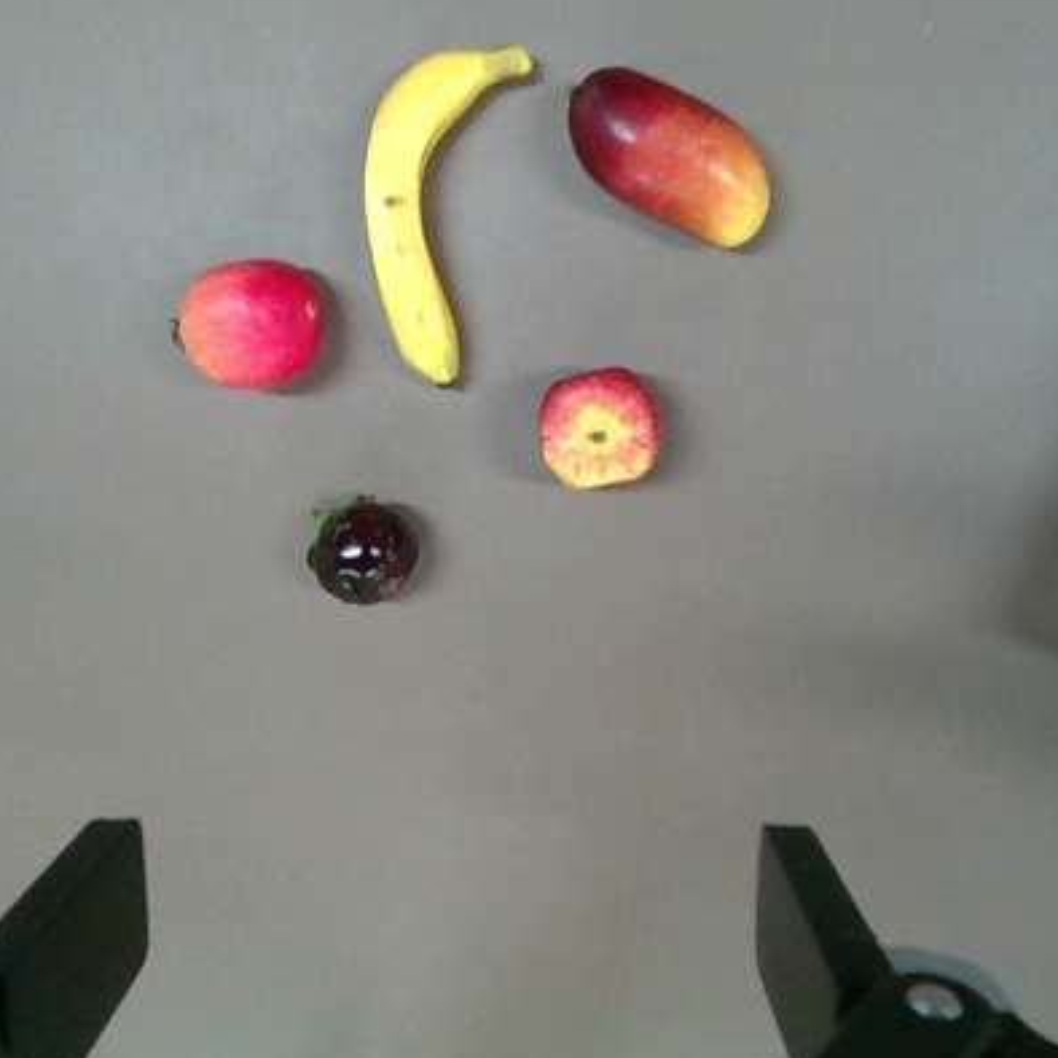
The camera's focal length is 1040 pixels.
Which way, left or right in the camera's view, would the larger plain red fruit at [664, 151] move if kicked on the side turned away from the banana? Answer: left
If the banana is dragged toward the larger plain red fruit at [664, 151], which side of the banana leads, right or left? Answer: right
